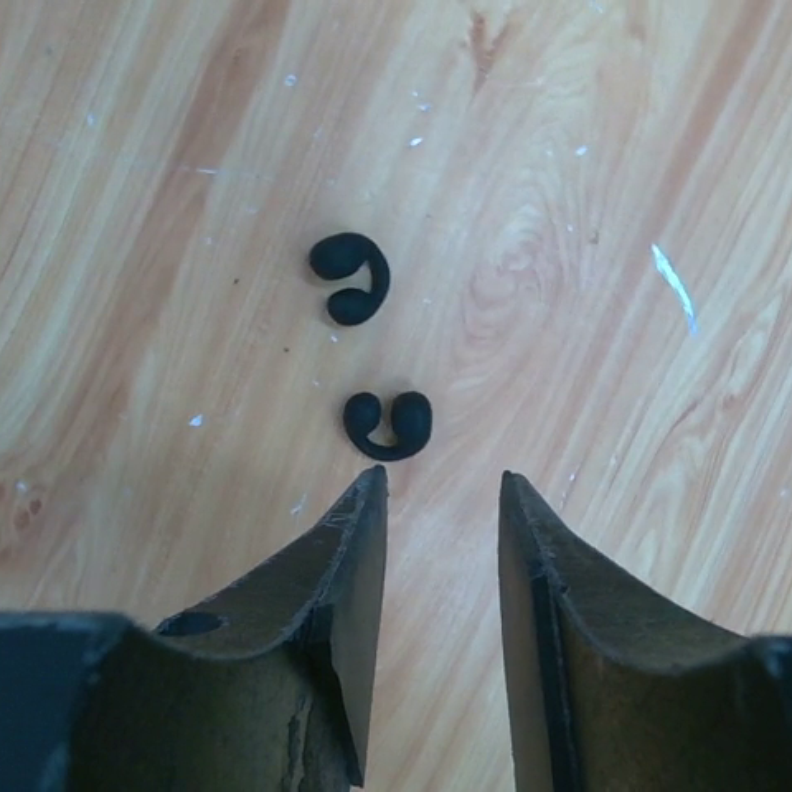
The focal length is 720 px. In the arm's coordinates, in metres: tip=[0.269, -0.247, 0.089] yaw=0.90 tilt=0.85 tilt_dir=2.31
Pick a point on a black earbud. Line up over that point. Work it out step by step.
Black earbud: at (342, 251)
Spot straight below the gripper: (401, 446)
Offset right in the image ≈ -0.018 m
Offset up in the image ≈ 0.058 m
Image right, in the arm's axes = (cos(yaw), sin(yaw)) = (cos(0.90), sin(0.90)) = (0.622, 0.783)
Image up, in the arm's axes = (-sin(yaw), cos(yaw)) = (-0.783, 0.622)
Move = offset right * image right + offset up * image up = -0.018 * (0.622, 0.783) + 0.058 * (-0.783, 0.622) = (-0.057, 0.022) m
Goal = tip + move = (0.269, -0.247) + (-0.057, 0.022) = (0.212, -0.225) m
Distance to move = sqrt((-0.057)^2 + 0.022^2) = 0.061 m
Lined up before moving (within 0.02 m)? 0.061 >= 0.02, so no
